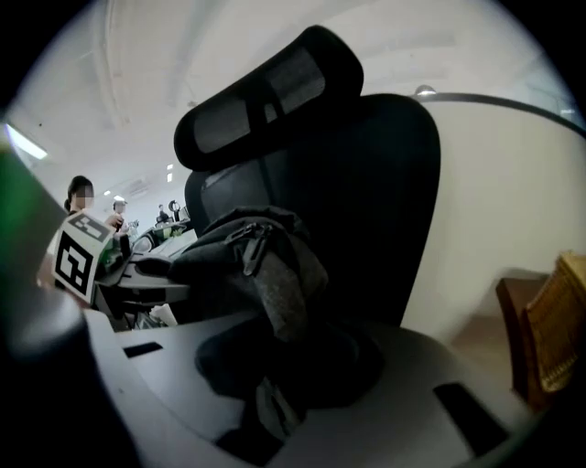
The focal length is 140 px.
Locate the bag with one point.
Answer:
(243, 251)

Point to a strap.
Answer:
(275,302)

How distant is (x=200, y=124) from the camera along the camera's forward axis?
0.197m
